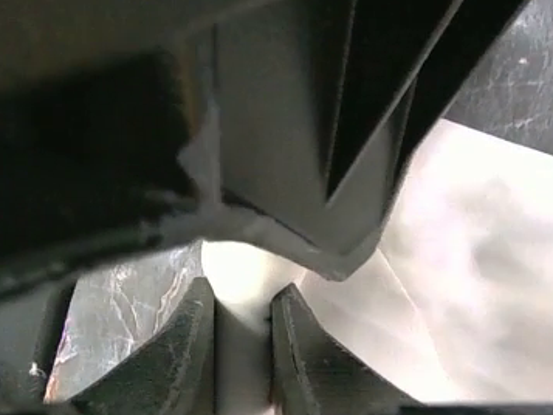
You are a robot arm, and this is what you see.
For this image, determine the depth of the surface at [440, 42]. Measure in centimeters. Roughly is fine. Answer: 9 cm, roughly.
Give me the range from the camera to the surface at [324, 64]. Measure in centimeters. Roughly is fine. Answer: 7 cm from the camera.
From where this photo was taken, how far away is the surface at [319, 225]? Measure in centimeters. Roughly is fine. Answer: 10 cm.
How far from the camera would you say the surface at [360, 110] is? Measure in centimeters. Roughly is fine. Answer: I'd say 8 cm.
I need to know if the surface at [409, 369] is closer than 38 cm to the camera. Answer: Yes
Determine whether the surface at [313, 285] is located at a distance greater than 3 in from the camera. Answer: Yes
